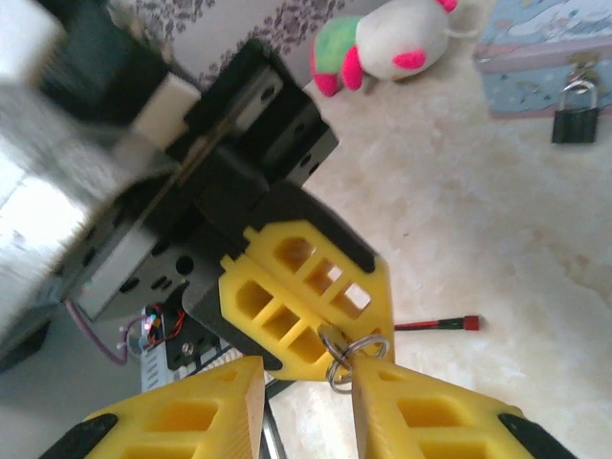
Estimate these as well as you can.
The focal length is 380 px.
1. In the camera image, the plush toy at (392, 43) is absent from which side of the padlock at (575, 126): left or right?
right
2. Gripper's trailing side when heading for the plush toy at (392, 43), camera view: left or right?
left
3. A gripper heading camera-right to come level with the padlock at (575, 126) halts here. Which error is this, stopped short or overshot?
stopped short
